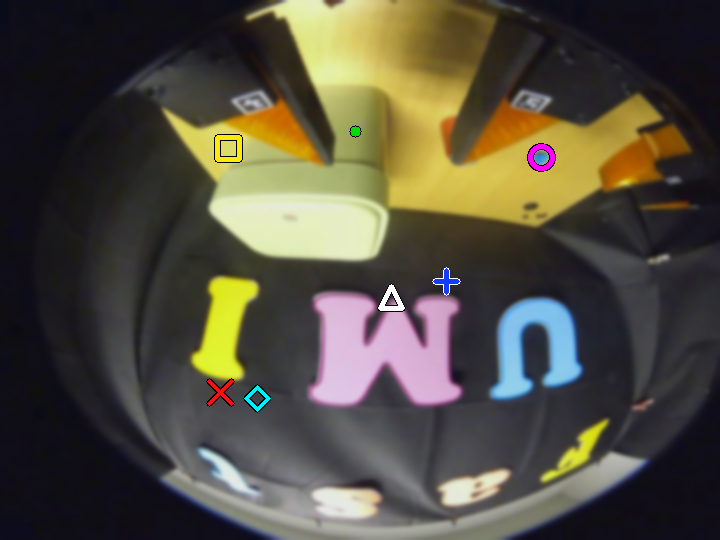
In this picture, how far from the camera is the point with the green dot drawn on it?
0.23 m.
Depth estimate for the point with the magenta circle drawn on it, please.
0.38 m.
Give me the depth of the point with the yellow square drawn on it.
0.42 m.
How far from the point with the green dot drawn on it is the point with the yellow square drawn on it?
0.38 m.
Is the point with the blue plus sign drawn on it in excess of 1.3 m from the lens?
No.
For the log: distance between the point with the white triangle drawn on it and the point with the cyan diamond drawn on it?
0.44 m.
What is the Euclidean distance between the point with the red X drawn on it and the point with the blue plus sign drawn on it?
0.67 m.
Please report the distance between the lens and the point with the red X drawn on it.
0.45 m.
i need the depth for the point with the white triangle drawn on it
0.57 m.
